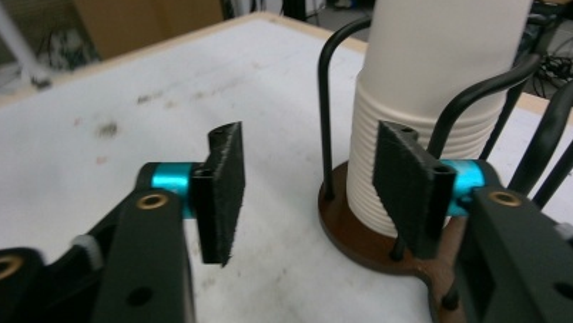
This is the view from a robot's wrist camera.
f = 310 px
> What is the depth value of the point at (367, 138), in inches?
6.8 in
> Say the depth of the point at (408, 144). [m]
0.090 m
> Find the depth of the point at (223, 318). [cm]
18.6 cm
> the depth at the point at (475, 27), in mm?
118 mm
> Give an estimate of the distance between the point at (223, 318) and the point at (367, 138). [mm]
137 mm
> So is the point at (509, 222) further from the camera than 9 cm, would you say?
Nope
